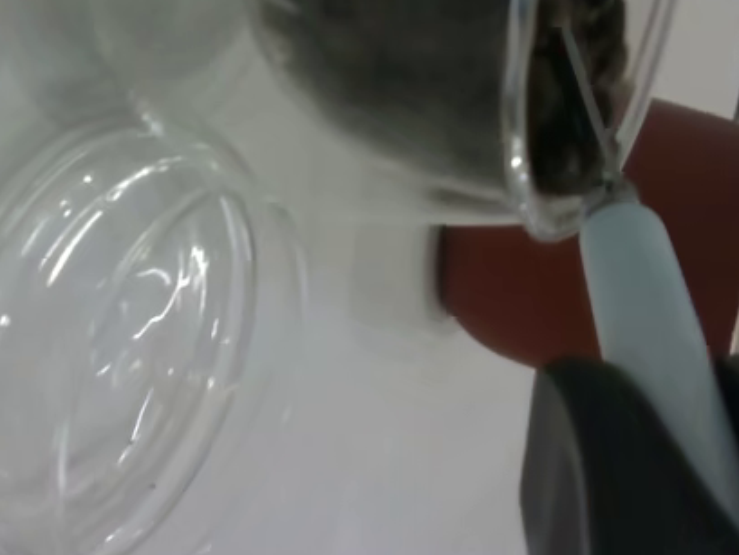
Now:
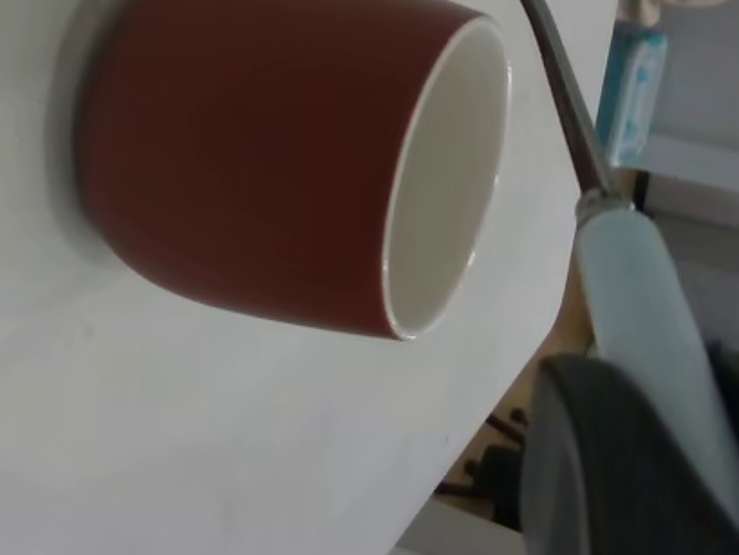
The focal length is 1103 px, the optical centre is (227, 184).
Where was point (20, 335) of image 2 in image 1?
[388, 383]
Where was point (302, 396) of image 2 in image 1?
[509, 488]
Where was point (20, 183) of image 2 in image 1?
[410, 256]
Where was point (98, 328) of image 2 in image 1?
[423, 389]
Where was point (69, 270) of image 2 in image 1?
[418, 335]
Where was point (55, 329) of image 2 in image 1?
[403, 384]
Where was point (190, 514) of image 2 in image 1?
out of view
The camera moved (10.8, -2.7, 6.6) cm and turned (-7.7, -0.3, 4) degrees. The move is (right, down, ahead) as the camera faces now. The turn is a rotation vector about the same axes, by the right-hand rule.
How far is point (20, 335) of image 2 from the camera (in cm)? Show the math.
Same point in image 1: (388, 383)
Lens distortion: small
With the camera's turn undone = (388, 383) rotated by (7.7, 0.3, -4) degrees = (400, 221)
Parallax in x = 400 - 20 = 380 px
Pixels from centre = 400 - 227 = 173 px
Depth = (focal length * move right - pixels from centre * move ahead) / parallax = (1103 * 10.8 - 173 * 6.6) / 380 = (11912.4 - 1141.8) / 380 = 10770.6 / 380 = 28.3 cm
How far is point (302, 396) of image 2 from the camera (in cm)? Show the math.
Same point in image 1: (509, 488)
Lens distortion: small
With the camera's turn undone = (509, 488) rotated by (7.7, 0.3, -4) degrees = (523, 314)
Parallax in x = 523 - 302 = 221 px
Pixels from centre = 523 - 227 = 296 px
Depth = (focal length * move right - pixels from centre * move ahead) / parallax = (1103 * 10.8 - 296 * 6.6) / 221 = (11912.4 - 1953.6) / 221 = 9958.8 / 221 = 45.1 cm
